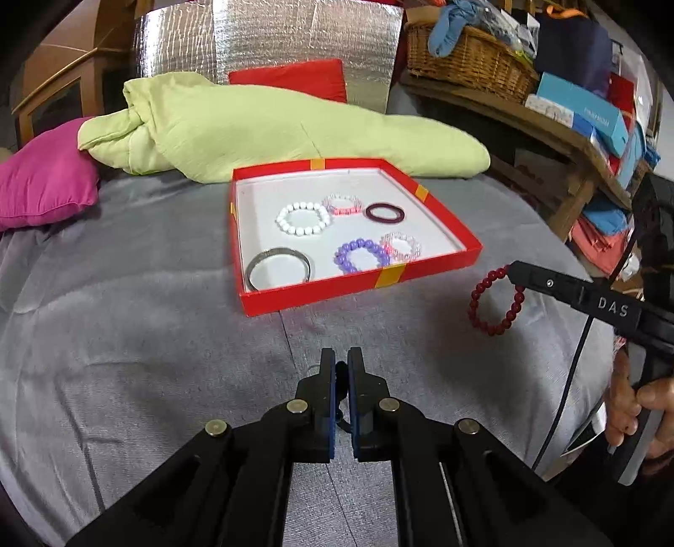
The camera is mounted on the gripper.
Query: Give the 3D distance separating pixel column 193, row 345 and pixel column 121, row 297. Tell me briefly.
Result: Around 11.9 centimeters, point to point.
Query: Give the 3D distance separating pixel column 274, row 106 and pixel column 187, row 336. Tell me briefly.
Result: Around 37.7 centimeters, point to point.
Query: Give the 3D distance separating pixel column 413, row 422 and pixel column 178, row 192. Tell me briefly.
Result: Around 47.4 centimeters, point to point.
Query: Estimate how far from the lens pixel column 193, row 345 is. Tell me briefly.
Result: Around 18.7 centimeters.
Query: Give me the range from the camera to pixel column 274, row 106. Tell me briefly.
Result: 34.3 centimeters or so.
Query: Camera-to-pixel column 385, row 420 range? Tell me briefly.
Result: The depth is 7.4 centimeters.
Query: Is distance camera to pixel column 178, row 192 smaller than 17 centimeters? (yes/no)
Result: no
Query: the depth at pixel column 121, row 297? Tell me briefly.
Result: 20.6 centimeters.
